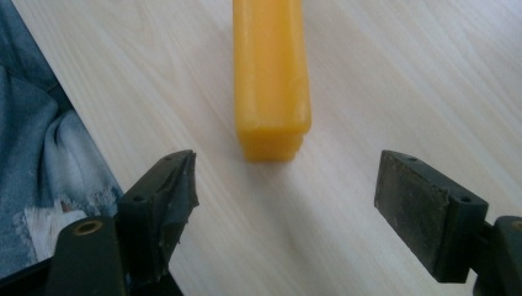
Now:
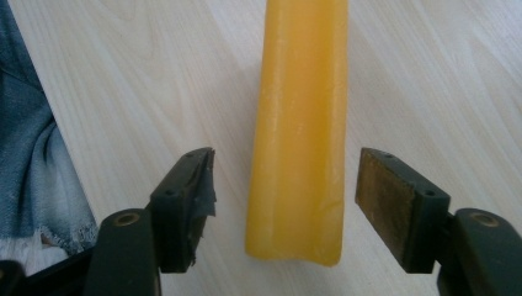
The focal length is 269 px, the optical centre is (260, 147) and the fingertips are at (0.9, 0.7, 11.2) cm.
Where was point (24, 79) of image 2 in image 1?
[28, 81]
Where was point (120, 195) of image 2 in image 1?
[133, 151]
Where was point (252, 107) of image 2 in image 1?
[233, 60]
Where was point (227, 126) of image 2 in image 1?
[215, 77]
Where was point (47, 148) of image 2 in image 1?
[57, 135]
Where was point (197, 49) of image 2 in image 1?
[181, 18]
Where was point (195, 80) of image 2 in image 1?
[182, 43]
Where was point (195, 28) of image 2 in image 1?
[176, 1]
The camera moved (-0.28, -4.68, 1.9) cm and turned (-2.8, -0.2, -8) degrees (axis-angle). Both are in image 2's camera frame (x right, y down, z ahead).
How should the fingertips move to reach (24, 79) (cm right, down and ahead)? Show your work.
In image 1: (28, 81)
Lens distortion: small
Without the rotation = (28, 81) rotated by (2.8, 0.2, 8) degrees = (38, 35)
Shift in y = 35 - 79 = -44 px
Pixels from centre = 35 - 147 = -112 px
Depth = (focal length * move down - pixels from centre * move ahead) / shift = (269 * (-4.68) - (-112) * 1.9) / (-44) = (-1258.92 - (-212.8)) / (-44) = -1046.12 / (-44) = 23.8 cm
Right of the camera ≈ -21.2 cm
Down from the camera ≈ -6.1 cm
Offset = (right, down, depth) - fingertips = (-21.2, -6.1, 23.8) - (0.9, 0.7, 11.2) = (-22.1, -6.8, 12.6) cm
Between the fingers? no
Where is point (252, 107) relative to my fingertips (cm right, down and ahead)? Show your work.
In image 1: (233, 60)
Lens distortion: small
Without the rotation = (233, 60) rotated by (2.8, 0.2, 8) degrees = (247, 42)
Shift in y = 42 - 107 = -65 px
Pixels from centre = 42 - 147 = -105 px
Depth = (focal length * move down - pixels from centre * move ahead) / shift = (269 * (-4.68) - (-105) * 1.9) / (-65) = (-1258.92 - (-199.5)) / (-65) = -1059.42 / (-65) = 16.3 cm
Right of the camera = (x - centre x) * depth / focal length = (252 - 260) * 16.3 / 269 = -0.5 cm
Down from the camera = (y - centre y) * depth / focal length = (107 - 147) * 16.3 / 269 = -2.4 cm
Offset = (right, down, depth) - fingertips = (-0.5, -2.4, 16.3) - (0.9, 0.7, 11.2) = (-1.4, -3.1, 5.1) cm
Between the fingers? no
